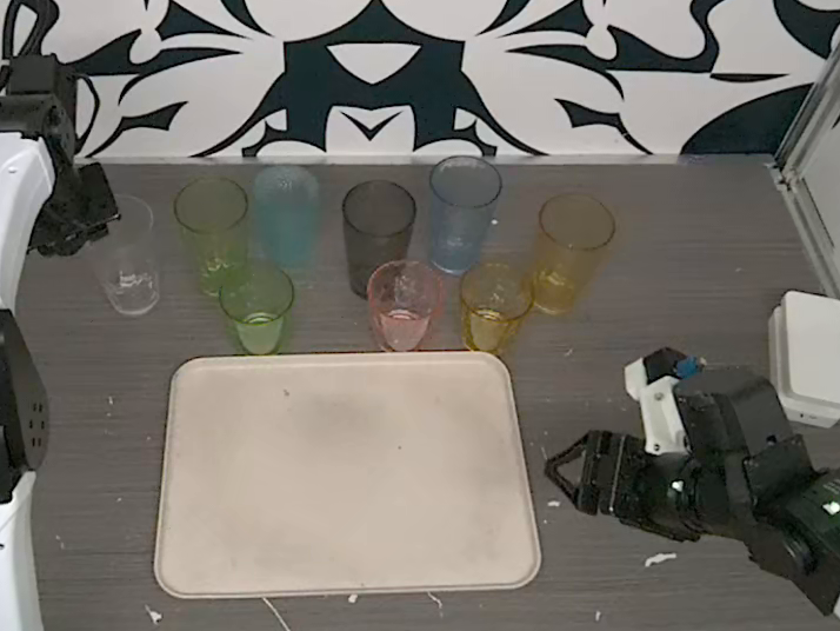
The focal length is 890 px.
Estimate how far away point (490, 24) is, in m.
1.126
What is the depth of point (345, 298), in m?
1.094
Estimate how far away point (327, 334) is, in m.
1.057
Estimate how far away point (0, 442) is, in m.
0.593
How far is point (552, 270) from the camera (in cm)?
102.4
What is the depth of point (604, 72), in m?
1.204
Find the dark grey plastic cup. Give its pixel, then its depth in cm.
(378, 216), 101.5 cm
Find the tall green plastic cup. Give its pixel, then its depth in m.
(213, 213), 1.001 m
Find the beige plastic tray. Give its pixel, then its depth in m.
(342, 472), 0.941 m
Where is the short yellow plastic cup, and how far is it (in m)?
(494, 297), 1.046 m
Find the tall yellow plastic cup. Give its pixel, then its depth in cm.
(573, 227), 99.1 cm
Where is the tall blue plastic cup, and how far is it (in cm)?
(464, 188), 104.3 cm
